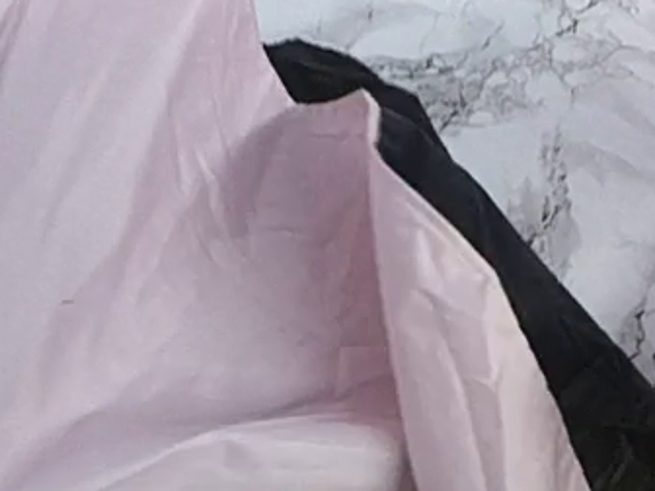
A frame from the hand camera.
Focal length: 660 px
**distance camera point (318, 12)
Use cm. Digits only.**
26

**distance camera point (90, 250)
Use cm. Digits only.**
13

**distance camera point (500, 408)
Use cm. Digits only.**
10

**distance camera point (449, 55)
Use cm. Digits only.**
27

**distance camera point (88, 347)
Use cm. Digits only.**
13

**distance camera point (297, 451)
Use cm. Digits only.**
11

